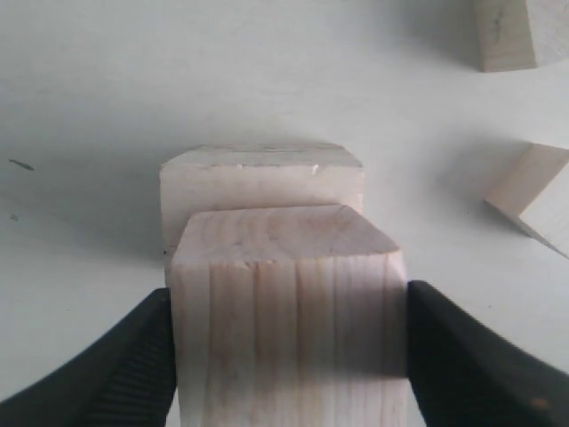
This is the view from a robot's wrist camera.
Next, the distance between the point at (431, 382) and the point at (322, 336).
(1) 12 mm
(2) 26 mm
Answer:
2
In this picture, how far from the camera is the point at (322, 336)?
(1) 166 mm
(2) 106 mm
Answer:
2
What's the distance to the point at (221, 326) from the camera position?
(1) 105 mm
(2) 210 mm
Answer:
1
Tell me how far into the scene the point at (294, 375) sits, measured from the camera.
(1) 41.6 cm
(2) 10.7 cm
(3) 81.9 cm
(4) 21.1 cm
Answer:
2
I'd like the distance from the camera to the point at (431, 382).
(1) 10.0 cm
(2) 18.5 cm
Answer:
1
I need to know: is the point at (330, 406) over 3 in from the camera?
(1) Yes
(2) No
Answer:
1
